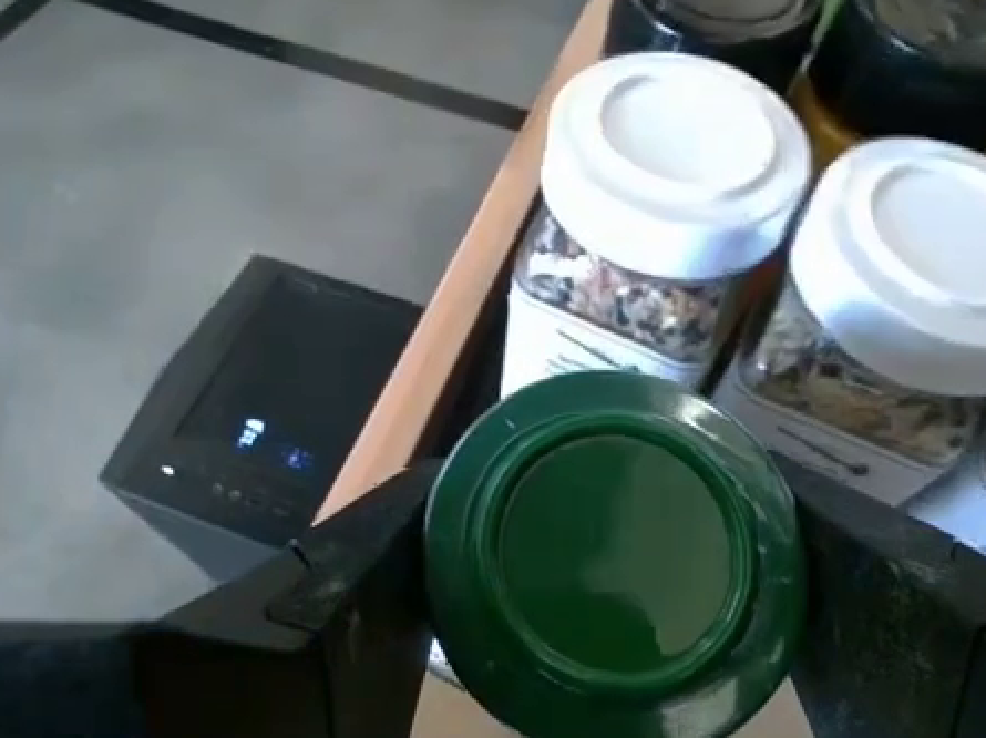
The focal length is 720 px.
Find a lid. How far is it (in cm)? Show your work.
Location: (674, 176)
Edges: (549, 134), (800, 197)
Size in pixels = sqrt((800 - 549)^2 + (197 - 134)^2) = 259 px
Real size: about 4.3 cm
Depth = focal length * real size / size in pixels = 720 * 4.3 / 259 = 12.0 cm
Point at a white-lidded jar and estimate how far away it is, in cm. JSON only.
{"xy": [940, 295], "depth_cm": 10.6}
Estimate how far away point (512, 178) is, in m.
0.297
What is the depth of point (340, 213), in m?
1.348
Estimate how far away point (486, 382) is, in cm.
24.2
